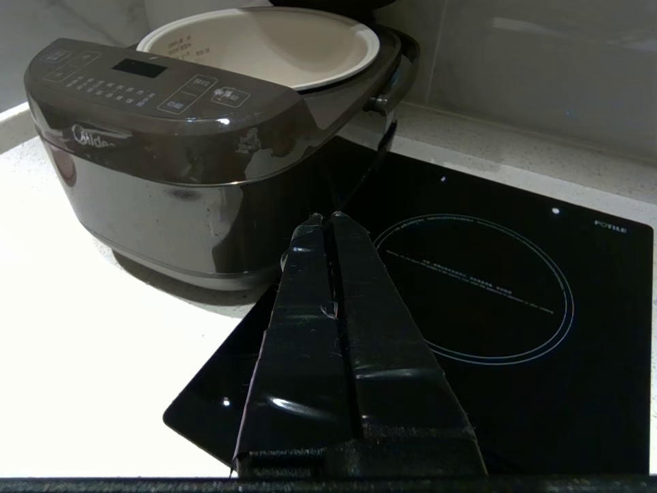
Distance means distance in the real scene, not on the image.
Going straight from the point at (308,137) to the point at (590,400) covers 29.3 cm.
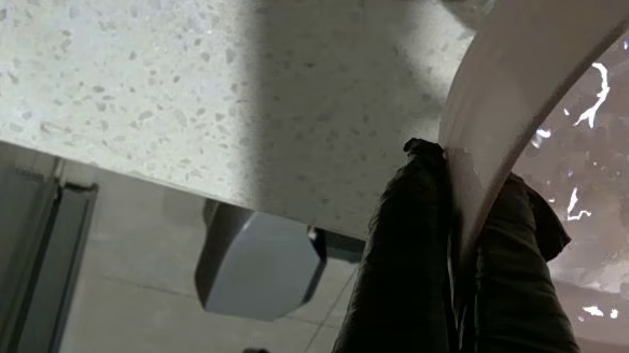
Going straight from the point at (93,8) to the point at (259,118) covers 6.3 cm.
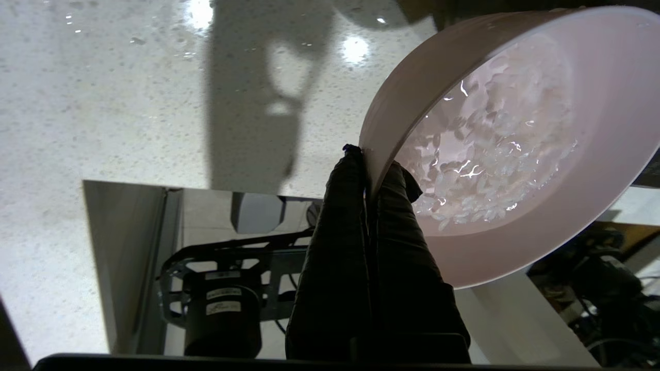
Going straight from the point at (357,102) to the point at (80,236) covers 33.4 cm.
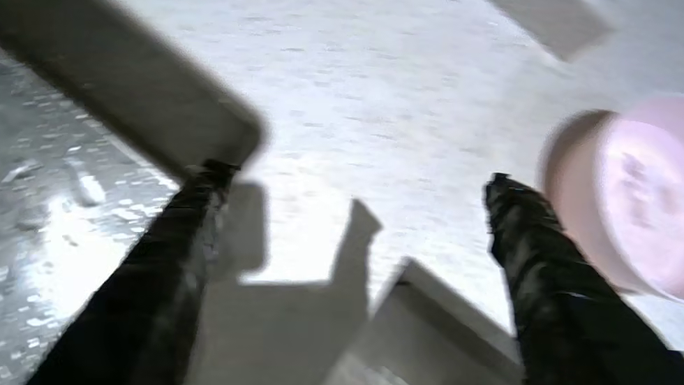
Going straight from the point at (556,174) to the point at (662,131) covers 8.9 cm.
